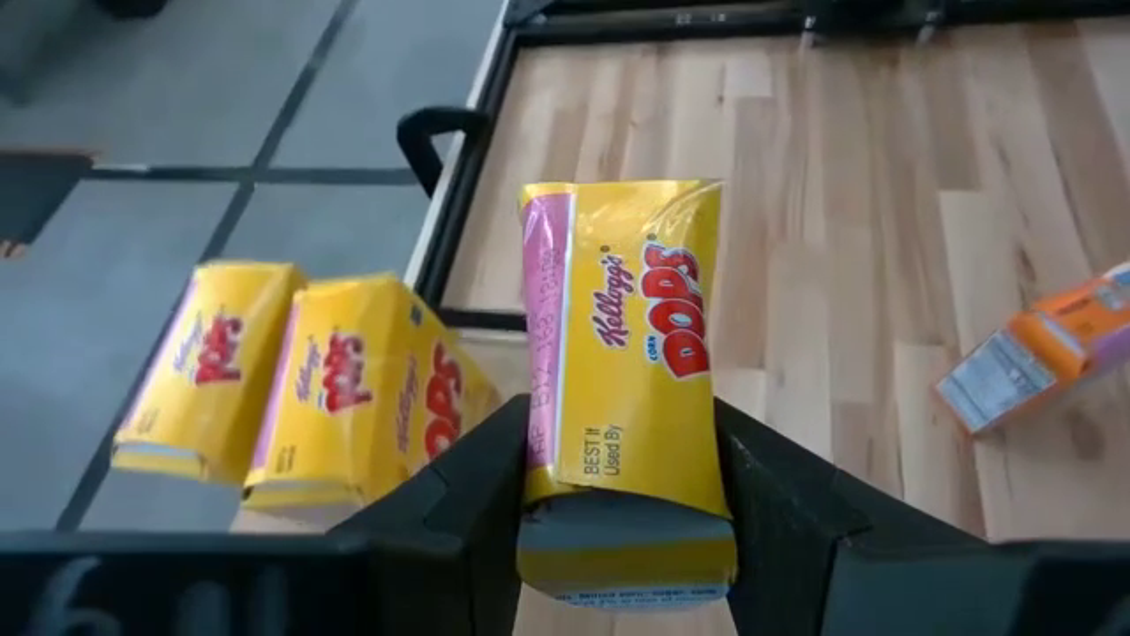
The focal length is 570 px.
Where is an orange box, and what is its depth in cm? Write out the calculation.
Pixel: (1062, 343)
Opposite edges: (1024, 312), (1064, 391)
Size in pixels = √((1064 - 1024)² + (391 - 312)²) = 89 px
Actual size ≈ 4.5 cm
Depth = focal length × actual size / size in pixels = 570 × 4.5 / 89 = 28.8 cm
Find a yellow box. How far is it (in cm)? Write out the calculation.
Pixel: (189, 424)
Opposite edges: (175, 475), (235, 262)
Size in pixels = √((235 - 175)² + (475 - 262)²) = 221 px
Actual size ≈ 7.2 cm
Depth = focal length × actual size / size in pixels = 570 × 7.2 / 221 = 18.6 cm
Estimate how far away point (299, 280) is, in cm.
20.3
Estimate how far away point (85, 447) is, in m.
1.594
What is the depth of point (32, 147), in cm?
239.1
